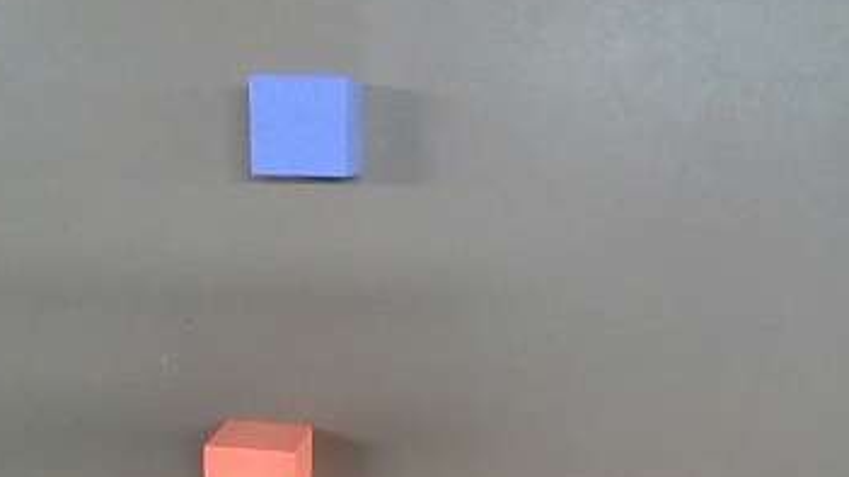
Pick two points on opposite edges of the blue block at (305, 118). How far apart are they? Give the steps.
Actual size ≈ 6.0 cm
Opposite edges: (305, 76), (305, 177)
Size in the image = 177 - 76 = 101 px
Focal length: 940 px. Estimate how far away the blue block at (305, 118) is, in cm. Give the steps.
Distance = focal length · actual size / size in the image = 940 · 6.0 / 101 = 55.8 cm
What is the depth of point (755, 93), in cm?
60.8
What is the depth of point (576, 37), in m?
0.605
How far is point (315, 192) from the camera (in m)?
0.638
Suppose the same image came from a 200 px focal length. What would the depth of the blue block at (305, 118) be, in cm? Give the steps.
Distance = focal length · actual size / size in the image = 200 · 6.0 / 101 = 11.9 cm
